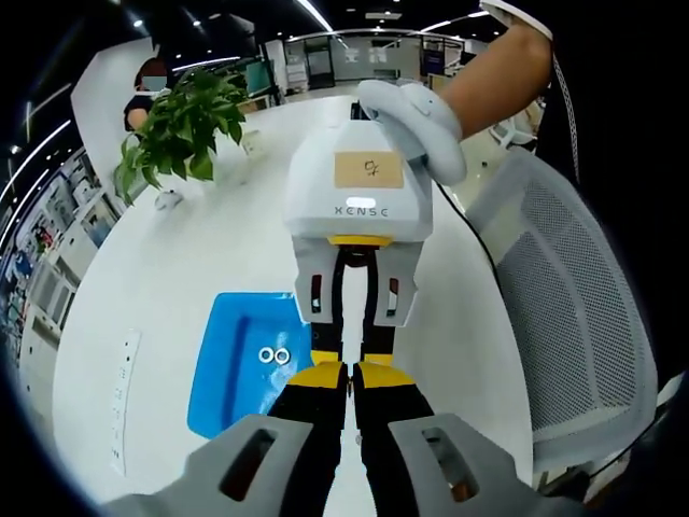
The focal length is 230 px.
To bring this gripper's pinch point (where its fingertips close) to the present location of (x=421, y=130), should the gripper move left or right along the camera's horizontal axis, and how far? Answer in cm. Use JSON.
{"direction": "right", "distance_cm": 2.5}

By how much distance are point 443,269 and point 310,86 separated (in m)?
6.422

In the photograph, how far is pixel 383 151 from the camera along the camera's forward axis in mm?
81

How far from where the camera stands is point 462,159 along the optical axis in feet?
0.266

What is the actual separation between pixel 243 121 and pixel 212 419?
0.652 metres

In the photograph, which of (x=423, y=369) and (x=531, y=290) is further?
(x=531, y=290)

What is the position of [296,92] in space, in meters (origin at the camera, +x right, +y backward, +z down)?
(-1.382, -4.659, -4.352)

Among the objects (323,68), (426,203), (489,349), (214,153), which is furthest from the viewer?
(323,68)

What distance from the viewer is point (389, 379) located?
0.278ft

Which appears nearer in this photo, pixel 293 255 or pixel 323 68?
pixel 293 255

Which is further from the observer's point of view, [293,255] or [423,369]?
[293,255]

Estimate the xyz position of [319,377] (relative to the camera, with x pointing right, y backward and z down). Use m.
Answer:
(-0.013, -0.089, 0.052)

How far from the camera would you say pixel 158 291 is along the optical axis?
0.313m

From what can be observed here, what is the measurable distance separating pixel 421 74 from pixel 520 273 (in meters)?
6.411

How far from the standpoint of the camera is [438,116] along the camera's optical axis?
0.072m

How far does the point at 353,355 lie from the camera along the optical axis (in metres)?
0.235

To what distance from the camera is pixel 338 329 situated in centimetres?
15.6

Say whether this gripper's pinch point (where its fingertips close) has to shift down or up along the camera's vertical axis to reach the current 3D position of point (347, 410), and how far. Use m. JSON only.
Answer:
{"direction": "down", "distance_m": 0.095}

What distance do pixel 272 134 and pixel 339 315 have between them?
2.884ft

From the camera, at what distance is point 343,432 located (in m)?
0.179

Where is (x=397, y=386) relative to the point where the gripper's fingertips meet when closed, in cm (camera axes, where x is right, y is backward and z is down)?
(1.5, 3.7, -0.8)

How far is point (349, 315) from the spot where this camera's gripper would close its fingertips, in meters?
0.154

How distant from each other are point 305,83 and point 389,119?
636.6 centimetres

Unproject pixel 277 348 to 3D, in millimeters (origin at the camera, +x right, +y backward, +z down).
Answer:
(-85, -243, 105)

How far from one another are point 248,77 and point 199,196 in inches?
51.42

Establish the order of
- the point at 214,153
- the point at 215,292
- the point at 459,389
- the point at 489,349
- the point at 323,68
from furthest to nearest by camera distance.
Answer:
the point at 323,68 → the point at 214,153 → the point at 215,292 → the point at 489,349 → the point at 459,389

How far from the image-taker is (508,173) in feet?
0.913
